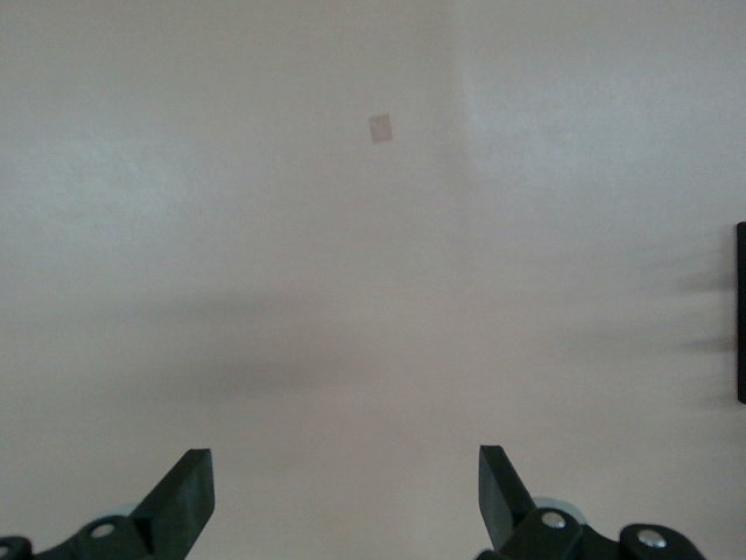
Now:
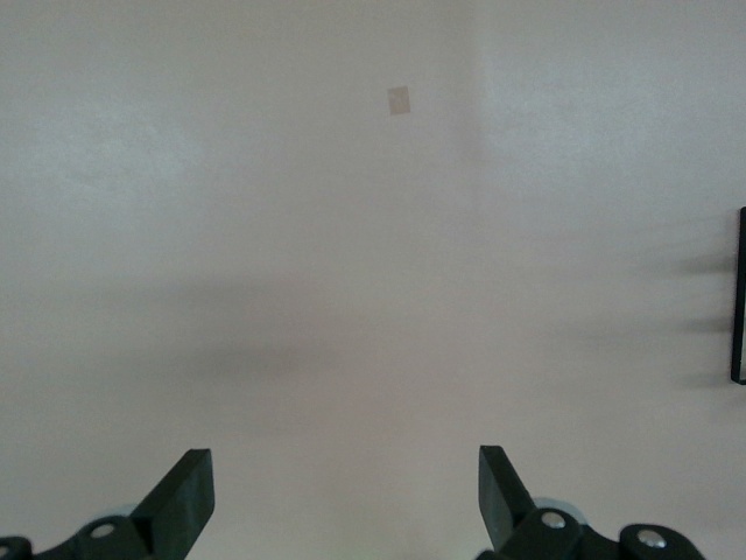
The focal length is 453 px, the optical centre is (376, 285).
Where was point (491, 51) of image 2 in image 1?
[472, 76]
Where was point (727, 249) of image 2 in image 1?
[725, 265]
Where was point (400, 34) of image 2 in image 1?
[379, 62]
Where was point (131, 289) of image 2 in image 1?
[116, 327]
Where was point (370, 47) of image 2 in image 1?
[349, 76]
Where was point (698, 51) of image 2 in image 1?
[683, 68]
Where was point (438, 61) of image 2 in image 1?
[419, 87]
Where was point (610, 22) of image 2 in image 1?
[591, 42]
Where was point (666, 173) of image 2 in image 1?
[657, 191]
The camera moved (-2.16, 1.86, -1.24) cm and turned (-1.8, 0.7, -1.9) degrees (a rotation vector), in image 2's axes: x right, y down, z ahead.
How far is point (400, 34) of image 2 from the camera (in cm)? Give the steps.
Match in image 1: (379, 62)
Lens distortion: small
Corrected for the turn = (379, 62) rotated by (1.8, -0.7, 1.9) degrees = (381, 44)
Parallax in x = 381 - 400 = -19 px
Pixels from centre = 381 - 376 = 5 px
Depth = (focal length · move right - pixels from centre · move ahead) / parallax = (453 · (-2.16) - 5 · (-1.24)) / (-19) = (-978.48 - (-6.2)) / (-19) = -972.28 / (-19) = 51.2 cm
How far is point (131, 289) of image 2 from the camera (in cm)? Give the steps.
Match in image 1: (116, 327)
Lens distortion: small
Corrected for the turn = (116, 327) rotated by (1.8, -0.7, 1.9) degrees = (108, 304)
Parallax in x = 108 - 131 = -23 px
Pixels from centre = 108 - 376 = -268 px
Depth = (focal length · move right - pixels from centre · move ahead) / parallax = (453 · (-2.16) - (-268) · (-1.24)) / (-23) = (-978.48 - 332.32) / (-23) = -1310.8 / (-23) = 57.0 cm
